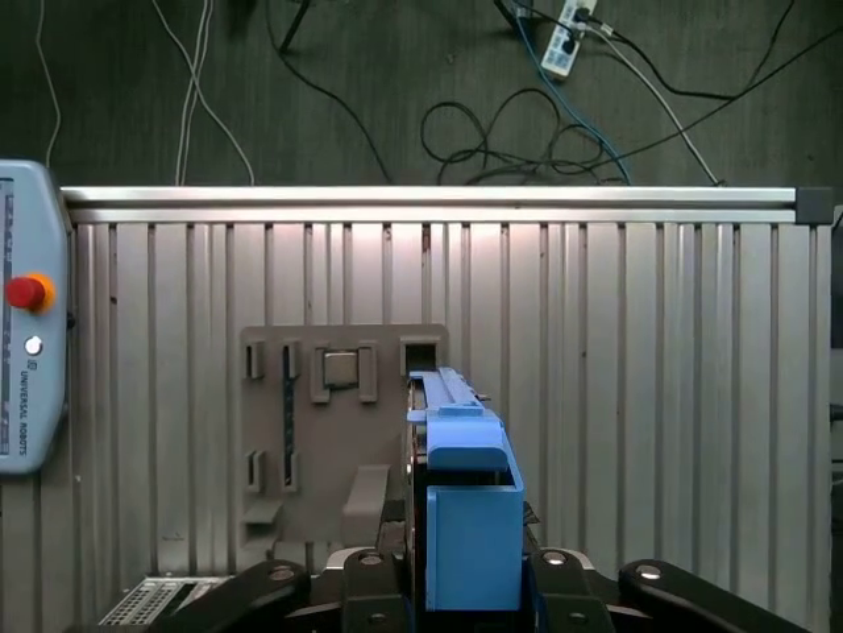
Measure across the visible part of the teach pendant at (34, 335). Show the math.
Physical span ≈ 29.1 cm
Opposite edges: (34, 162), (34, 470)
Apparent span = 470 - 162 = 308 px
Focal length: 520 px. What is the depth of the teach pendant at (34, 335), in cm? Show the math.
Distance from the camera = focal length * physical span / apparent span = 520 * 29.1 / 308 = 49.1 cm
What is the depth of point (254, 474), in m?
0.505
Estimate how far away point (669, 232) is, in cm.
53.3
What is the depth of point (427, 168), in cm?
137.2
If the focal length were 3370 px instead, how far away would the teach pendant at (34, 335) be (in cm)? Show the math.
Distance from the camera = focal length * physical span / apparent span = 3370 * 29.1 / 308 = 318.4 cm
